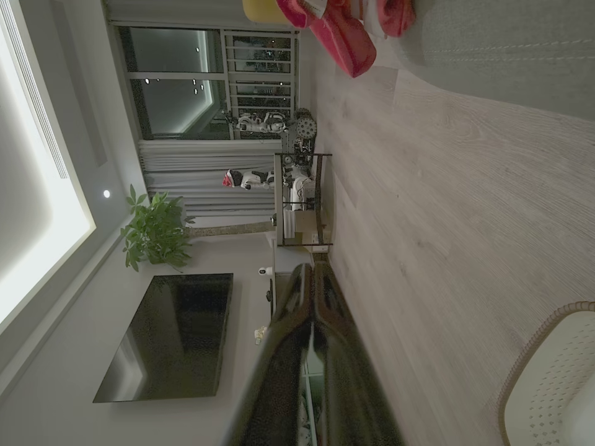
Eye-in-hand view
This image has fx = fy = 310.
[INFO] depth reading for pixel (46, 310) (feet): 9.3
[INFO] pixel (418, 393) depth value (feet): 3.7
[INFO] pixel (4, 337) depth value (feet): 7.8
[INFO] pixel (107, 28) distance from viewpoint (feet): 11.0
